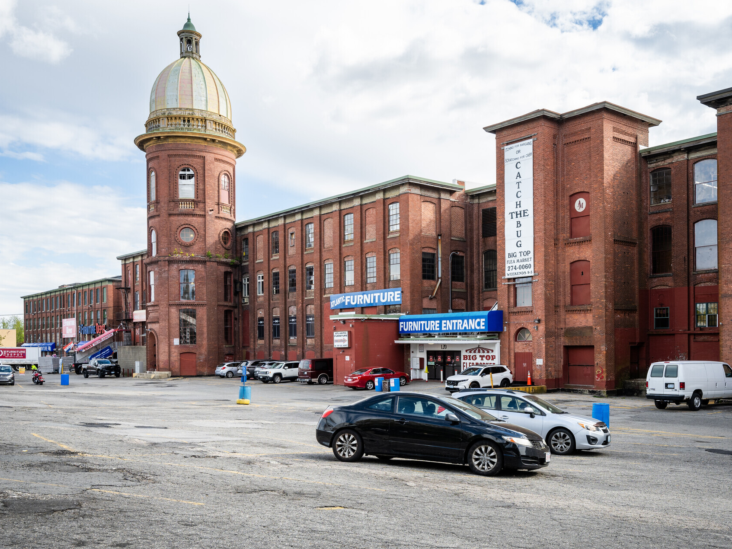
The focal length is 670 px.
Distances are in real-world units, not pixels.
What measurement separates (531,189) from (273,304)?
1191 inches

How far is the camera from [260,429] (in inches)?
747

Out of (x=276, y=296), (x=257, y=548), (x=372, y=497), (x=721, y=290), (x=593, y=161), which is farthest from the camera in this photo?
(x=276, y=296)

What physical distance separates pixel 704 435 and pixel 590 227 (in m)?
20.6

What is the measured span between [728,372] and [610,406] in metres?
5.14

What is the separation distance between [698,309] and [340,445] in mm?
30049

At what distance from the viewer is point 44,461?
40.1 ft

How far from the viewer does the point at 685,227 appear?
1464 inches

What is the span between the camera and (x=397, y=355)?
156 ft

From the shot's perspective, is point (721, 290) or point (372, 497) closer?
point (372, 497)

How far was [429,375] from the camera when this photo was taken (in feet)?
151

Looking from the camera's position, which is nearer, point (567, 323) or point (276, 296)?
point (567, 323)

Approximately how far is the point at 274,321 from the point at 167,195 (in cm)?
1512

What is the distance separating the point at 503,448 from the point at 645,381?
28.0 metres

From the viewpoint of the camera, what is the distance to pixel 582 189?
125ft

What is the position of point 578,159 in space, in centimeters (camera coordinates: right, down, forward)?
(1235, -666, 3862)

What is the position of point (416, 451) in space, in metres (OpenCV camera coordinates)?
(0.93, 3.27, 12.33)

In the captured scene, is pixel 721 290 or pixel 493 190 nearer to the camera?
pixel 721 290

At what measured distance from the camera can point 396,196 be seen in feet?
160

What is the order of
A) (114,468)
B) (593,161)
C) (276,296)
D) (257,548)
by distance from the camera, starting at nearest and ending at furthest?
1. (257,548)
2. (114,468)
3. (593,161)
4. (276,296)

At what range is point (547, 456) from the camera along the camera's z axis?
12.1m

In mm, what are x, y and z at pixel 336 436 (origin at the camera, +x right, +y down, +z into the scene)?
(-586, 3188, 13192)

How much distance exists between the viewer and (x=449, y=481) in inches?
438
